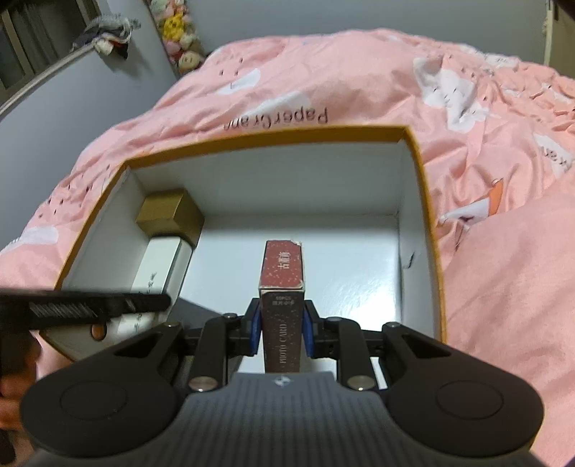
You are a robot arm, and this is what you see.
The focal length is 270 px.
Question: Quick one: depth of the point at (325, 211), in centimeters?
Answer: 28.7

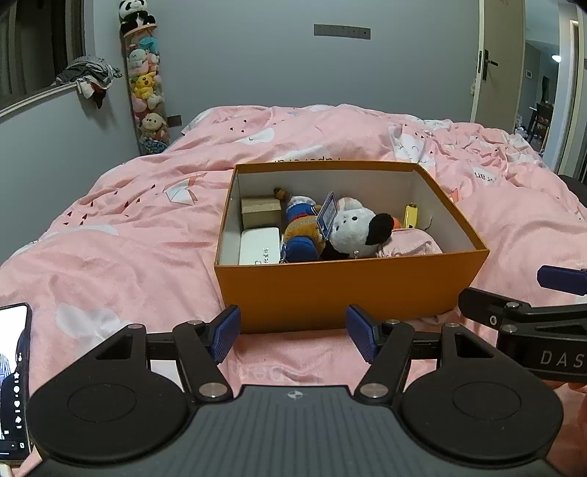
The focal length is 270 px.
Question: Quick one: depth of the point at (469, 411), in centimeters?
Answer: 4.4

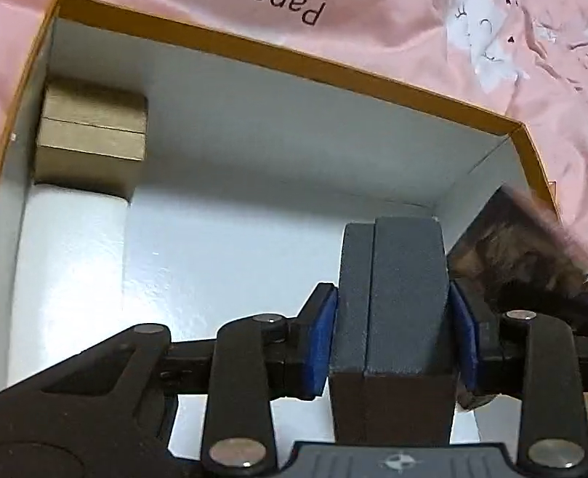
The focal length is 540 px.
Question: Quick one: depth of the point at (140, 368), in centimeters?
Answer: 8.9

